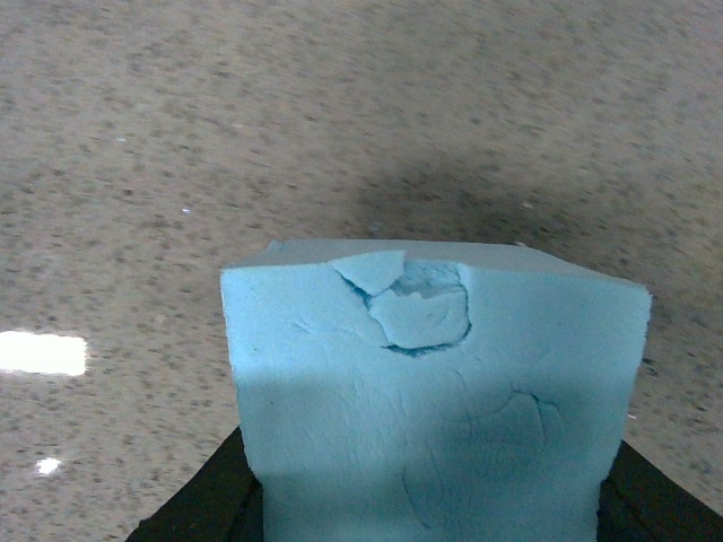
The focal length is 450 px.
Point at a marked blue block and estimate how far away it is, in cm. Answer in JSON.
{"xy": [435, 390], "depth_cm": 6.6}
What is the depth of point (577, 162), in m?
0.149
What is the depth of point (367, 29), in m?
0.155
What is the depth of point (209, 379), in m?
0.170
